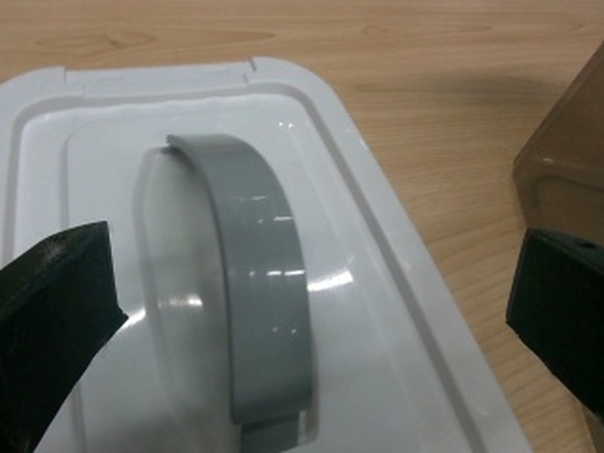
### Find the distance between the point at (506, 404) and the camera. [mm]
It's roughly 155 mm from the lens.

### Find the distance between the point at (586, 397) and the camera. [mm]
75 mm.

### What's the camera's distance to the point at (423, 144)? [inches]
Close to 8.9 in.

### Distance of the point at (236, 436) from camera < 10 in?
Yes.

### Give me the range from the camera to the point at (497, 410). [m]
Estimated at 0.153 m.

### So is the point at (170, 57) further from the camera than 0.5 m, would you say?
No.

